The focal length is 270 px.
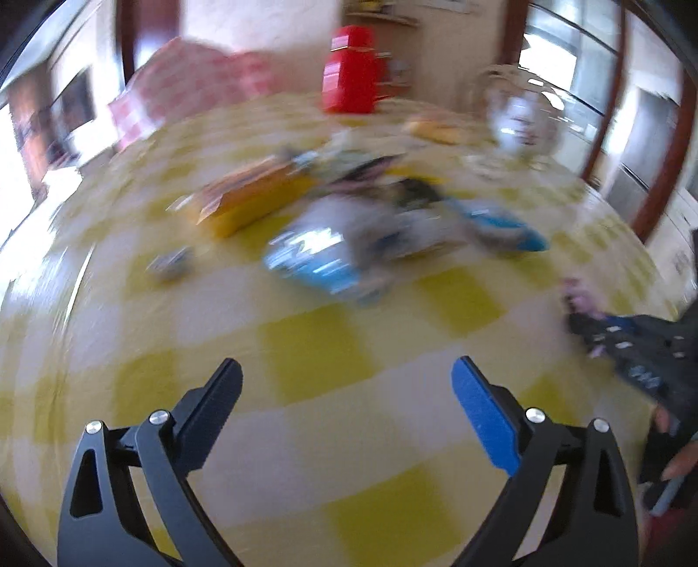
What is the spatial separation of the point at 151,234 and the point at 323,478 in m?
0.264

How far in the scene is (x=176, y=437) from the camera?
0.059 m

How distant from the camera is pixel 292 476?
0.349 feet

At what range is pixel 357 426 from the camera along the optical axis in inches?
5.02

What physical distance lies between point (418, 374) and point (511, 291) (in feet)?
0.399

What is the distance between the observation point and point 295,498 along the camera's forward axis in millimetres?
99

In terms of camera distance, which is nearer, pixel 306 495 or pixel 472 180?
pixel 306 495

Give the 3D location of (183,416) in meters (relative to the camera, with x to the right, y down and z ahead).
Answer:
(-0.054, 0.042, 0.068)

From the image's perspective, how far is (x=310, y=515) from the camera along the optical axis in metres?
0.093

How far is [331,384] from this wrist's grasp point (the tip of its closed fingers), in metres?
0.024

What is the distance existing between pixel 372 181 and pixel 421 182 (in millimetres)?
62

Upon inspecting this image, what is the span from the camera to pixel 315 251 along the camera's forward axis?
0.515 ft

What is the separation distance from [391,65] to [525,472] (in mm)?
1458

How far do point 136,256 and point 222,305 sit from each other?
0.124 metres

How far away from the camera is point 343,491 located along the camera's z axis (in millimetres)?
104

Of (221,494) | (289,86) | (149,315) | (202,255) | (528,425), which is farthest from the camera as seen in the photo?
(289,86)

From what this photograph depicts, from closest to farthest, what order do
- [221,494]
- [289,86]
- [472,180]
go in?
1. [221,494]
2. [472,180]
3. [289,86]

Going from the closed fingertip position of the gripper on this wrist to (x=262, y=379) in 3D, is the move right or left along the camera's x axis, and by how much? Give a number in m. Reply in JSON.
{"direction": "left", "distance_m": 0.049}

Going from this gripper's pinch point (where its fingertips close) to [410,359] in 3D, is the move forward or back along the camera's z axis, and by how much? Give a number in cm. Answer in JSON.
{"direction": "forward", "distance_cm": 2.6}

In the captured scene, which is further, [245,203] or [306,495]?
[245,203]

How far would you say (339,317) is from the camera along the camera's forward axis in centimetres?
17.3

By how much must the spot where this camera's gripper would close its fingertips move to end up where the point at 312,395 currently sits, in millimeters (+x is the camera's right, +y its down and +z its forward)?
(-20, 24, 7)

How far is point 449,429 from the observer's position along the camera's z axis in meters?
0.127

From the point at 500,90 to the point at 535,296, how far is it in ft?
4.406

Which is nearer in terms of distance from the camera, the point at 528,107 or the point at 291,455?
the point at 291,455

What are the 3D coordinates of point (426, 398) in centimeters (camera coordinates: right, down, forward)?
(4.5, 6.3, 13.9)

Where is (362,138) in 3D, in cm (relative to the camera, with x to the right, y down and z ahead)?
(1.8, -18.7, 30.2)
